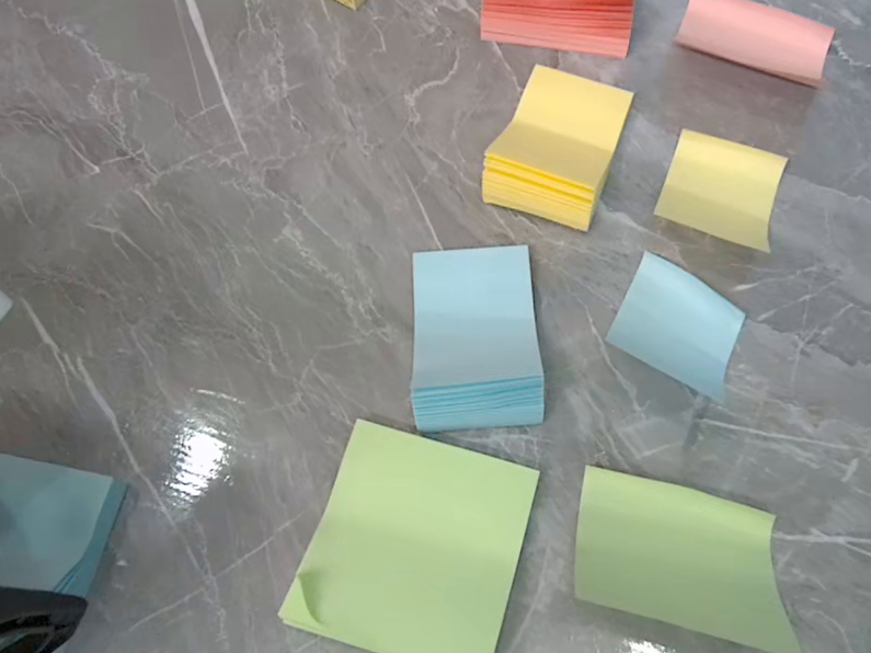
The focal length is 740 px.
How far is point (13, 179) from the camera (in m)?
0.349
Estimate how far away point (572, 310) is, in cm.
32.9
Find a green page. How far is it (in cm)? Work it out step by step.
Location: (672, 552)
Opposite edges: (577, 528), (775, 583)
Size in the image = √((775 - 577)² + (583 - 528)²) = 205 px
True size ≈ 7.9 cm
Depth = focal length × true size / size in the image = 740 × 7.9 / 205 = 28.5 cm
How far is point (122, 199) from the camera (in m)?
0.346
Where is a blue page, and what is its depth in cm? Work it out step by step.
Location: (679, 329)
Opposite edges: (625, 295), (730, 352)
Size in the image = √((730 - 625)² + (352 - 295)²) = 119 px
True size ≈ 5.1 cm
Depth = focal length × true size / size in the image = 740 × 5.1 / 119 = 31.7 cm
